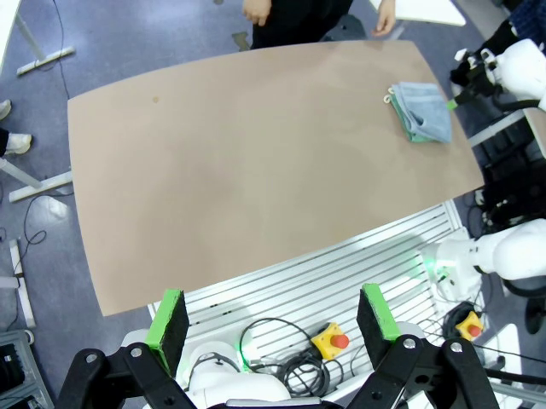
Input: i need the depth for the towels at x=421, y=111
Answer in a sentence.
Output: It's roughly 851 mm from the lens.
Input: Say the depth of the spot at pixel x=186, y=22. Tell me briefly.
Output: Somewhere near 1870 mm.
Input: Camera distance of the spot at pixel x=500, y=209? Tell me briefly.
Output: About 1710 mm from the camera.
